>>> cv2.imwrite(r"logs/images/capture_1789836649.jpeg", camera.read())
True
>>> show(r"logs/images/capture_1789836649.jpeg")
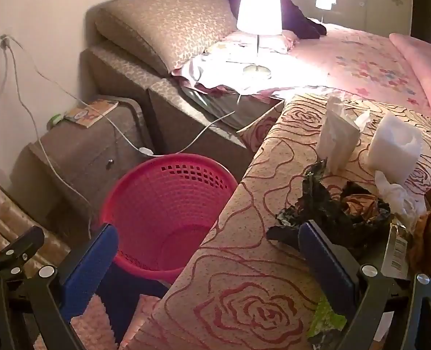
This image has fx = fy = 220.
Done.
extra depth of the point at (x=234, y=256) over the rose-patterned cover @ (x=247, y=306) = 30 mm
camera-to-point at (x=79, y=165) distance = 704 mm
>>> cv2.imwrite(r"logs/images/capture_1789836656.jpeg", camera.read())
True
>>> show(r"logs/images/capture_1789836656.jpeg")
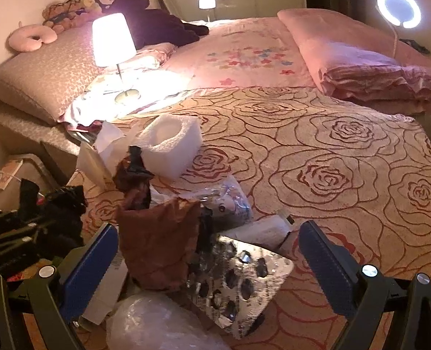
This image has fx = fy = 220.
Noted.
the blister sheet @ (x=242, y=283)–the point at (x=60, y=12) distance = 1787 mm
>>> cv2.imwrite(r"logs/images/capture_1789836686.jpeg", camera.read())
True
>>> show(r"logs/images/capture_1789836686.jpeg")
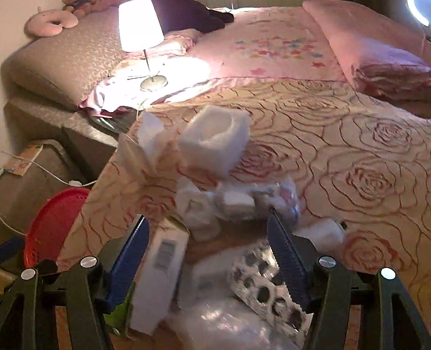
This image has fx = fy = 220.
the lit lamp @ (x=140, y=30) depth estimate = 630 mm
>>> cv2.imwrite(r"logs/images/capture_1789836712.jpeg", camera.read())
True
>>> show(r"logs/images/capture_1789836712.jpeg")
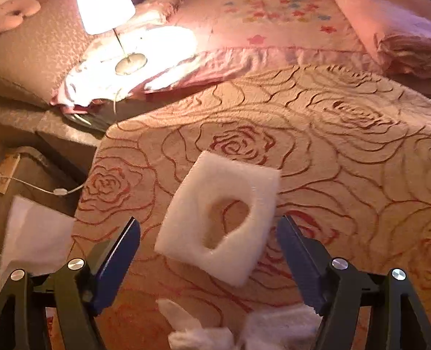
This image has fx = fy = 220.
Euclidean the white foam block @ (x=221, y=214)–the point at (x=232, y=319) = 85 mm
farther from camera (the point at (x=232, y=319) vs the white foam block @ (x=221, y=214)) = the white foam block @ (x=221, y=214)
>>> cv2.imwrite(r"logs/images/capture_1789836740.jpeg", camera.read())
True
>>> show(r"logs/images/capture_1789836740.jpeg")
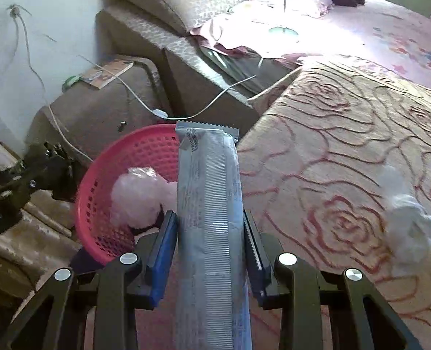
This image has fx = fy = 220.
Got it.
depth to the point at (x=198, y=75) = 732 mm
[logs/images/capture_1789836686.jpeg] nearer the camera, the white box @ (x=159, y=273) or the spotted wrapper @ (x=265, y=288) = the spotted wrapper
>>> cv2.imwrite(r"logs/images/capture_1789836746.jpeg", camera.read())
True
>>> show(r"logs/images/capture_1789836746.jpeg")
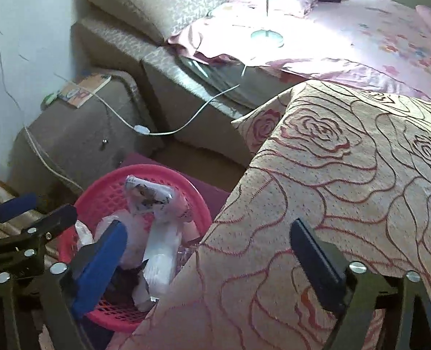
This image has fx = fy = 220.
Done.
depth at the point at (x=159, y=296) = 191 mm
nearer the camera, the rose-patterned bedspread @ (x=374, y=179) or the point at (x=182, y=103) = the rose-patterned bedspread @ (x=374, y=179)
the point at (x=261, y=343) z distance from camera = 110 mm
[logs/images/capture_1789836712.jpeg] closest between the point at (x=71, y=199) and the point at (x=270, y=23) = the point at (x=270, y=23)
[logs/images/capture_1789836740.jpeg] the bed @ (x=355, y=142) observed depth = 170 mm
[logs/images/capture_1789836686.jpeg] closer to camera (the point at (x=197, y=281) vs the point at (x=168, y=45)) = the point at (x=197, y=281)
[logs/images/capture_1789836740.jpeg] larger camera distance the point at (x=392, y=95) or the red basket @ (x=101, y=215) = the red basket @ (x=101, y=215)
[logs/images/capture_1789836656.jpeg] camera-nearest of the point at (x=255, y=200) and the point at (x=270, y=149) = the point at (x=255, y=200)
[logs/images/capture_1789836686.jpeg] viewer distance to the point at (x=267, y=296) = 131 mm
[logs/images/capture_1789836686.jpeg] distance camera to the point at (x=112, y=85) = 885 mm
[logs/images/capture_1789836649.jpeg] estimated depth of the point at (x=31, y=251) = 120 mm
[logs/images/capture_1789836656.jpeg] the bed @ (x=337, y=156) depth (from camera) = 263 mm
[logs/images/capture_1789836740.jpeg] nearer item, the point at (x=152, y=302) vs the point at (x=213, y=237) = the point at (x=152, y=302)
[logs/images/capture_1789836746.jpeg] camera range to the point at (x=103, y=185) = 284 mm
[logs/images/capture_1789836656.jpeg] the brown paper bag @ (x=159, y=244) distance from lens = 144 mm
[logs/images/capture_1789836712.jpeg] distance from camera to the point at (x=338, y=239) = 151 mm
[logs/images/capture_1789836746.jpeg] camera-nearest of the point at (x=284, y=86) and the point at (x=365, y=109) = the point at (x=365, y=109)
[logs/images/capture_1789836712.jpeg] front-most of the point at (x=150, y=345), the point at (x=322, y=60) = the point at (x=150, y=345)
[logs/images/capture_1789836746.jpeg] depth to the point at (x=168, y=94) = 759 mm
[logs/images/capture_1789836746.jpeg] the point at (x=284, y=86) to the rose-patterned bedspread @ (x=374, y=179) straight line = 483 mm
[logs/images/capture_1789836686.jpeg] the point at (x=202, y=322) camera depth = 119 mm
